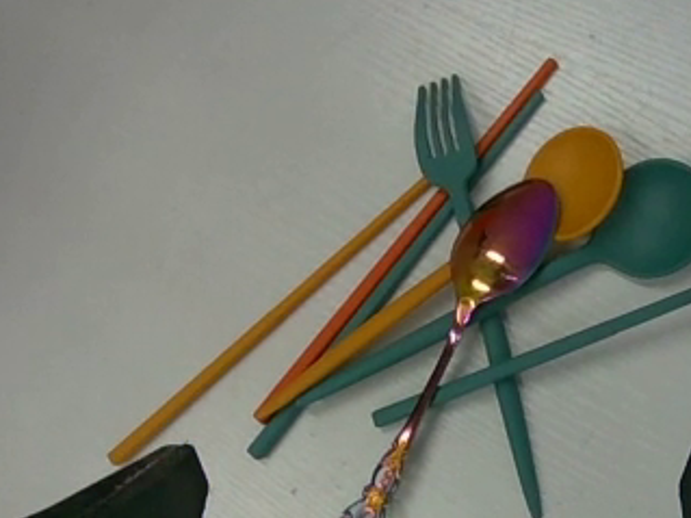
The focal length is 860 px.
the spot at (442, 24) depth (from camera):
354 millimetres.
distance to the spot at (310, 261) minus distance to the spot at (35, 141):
-69 millimetres.
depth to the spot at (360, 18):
370 millimetres.
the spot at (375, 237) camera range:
352 millimetres.
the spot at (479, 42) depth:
346 millimetres.
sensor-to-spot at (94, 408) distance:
397 millimetres.
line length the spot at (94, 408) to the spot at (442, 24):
228 millimetres.
